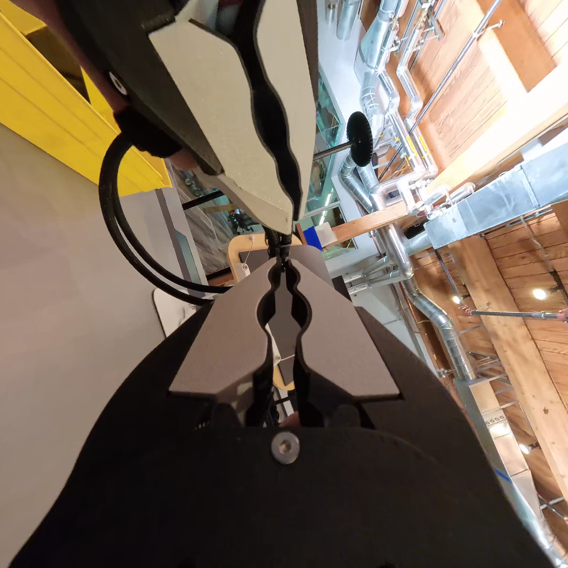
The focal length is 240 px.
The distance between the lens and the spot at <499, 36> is 188 cm.
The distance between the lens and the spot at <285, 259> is 16 cm.
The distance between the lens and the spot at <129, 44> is 7 cm.
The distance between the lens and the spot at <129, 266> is 41 cm.
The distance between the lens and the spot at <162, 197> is 68 cm.
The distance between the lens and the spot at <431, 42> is 273 cm.
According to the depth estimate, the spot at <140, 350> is 36 cm from the camera.
